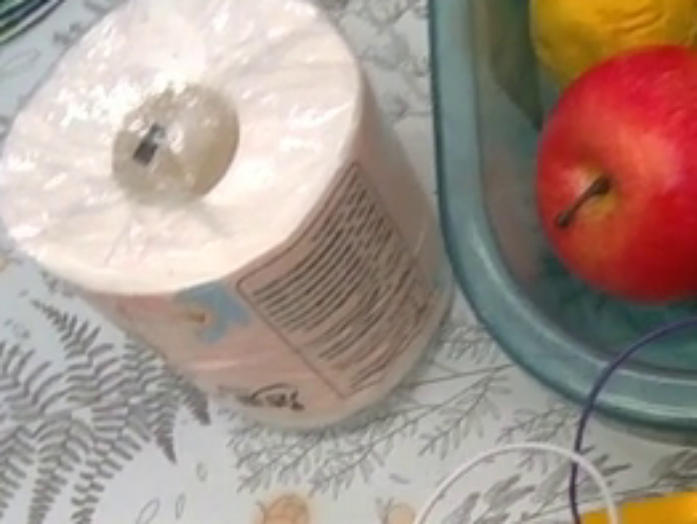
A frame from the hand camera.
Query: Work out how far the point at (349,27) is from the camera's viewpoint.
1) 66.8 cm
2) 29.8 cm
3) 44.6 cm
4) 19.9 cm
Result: 3)
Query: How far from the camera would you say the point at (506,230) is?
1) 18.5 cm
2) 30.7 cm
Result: 2)
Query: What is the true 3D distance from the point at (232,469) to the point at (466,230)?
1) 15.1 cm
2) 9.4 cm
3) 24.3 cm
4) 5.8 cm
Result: 1)
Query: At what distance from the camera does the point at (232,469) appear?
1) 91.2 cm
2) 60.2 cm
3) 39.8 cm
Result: 3)
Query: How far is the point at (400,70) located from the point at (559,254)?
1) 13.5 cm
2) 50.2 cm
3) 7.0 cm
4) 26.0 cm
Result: 1)
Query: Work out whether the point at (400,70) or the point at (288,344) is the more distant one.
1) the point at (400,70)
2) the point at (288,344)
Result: 1)
